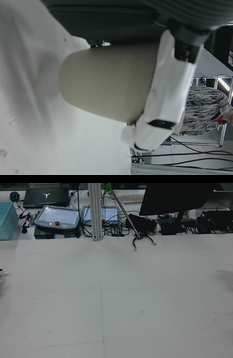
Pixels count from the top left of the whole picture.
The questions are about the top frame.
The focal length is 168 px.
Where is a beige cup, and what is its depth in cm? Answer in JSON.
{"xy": [105, 87], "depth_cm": 11.6}
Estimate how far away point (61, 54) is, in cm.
20.0
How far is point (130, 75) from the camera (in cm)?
10.8
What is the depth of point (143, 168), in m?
0.676
